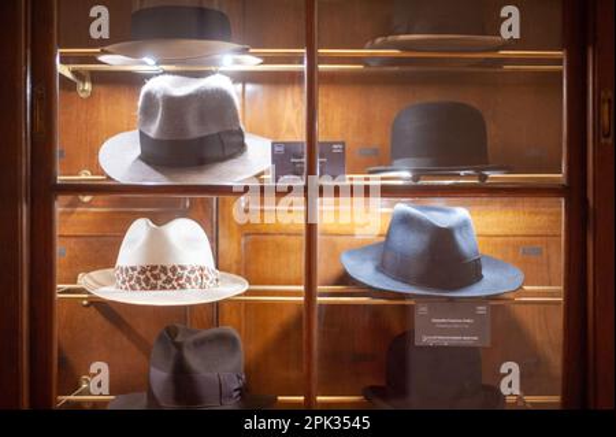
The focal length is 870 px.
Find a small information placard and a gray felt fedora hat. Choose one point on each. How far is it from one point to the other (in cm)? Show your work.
Small information placard: pixel (452, 323), depth: about 153.9 cm
Gray felt fedora hat: pixel (431, 258), depth: about 163.6 cm
Offset in the image plane: about 11.4 cm
Depth offset = 163.6 - 153.9 = 9.7 cm
Total distance = sqrt(offset in the image plane^2 + depth offset^2) = sqrt(11.4^2 + 9.7^2) = 15.0 cm
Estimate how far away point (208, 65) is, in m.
1.660
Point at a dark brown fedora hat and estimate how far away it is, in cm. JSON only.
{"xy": [196, 373], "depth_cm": 159.2}
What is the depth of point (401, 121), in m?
1.690
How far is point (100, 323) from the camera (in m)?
1.737
